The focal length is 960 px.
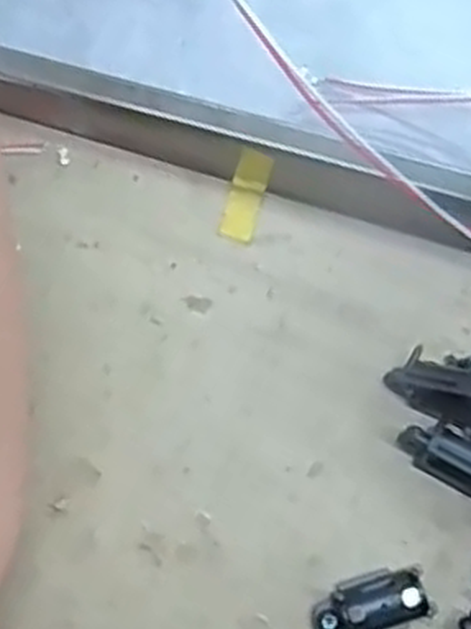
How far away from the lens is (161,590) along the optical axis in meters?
0.315

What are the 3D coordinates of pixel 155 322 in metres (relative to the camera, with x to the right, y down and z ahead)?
(-0.028, 0.003, 0.333)

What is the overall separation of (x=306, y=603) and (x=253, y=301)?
0.328 ft

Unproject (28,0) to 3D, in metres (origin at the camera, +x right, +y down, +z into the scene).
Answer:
(-0.081, -0.123, 0.364)

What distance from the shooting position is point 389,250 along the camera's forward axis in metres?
0.345

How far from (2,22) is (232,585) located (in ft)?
0.724

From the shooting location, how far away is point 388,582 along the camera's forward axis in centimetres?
31.2

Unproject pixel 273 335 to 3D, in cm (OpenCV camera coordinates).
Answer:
(1.3, 0.7, 33.6)

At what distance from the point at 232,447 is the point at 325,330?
2.02 inches

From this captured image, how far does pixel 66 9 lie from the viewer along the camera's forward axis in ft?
1.199

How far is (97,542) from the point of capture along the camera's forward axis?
1.038 feet

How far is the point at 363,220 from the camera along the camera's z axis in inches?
13.71

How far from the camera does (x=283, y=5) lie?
0.367 m

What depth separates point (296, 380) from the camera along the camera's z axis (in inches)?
13.09

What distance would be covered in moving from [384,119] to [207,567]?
16.9 cm

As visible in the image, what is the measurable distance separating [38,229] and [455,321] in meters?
0.149

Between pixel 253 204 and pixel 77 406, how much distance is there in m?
0.095

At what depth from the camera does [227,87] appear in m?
0.359
